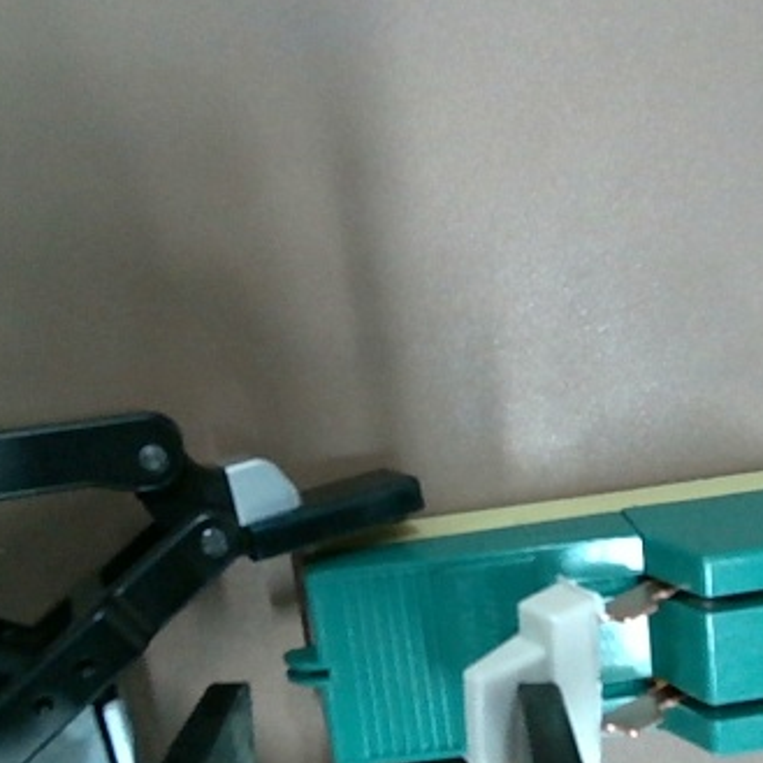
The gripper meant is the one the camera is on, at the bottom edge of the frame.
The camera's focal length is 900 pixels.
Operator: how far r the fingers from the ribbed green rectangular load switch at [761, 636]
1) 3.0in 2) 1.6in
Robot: 1
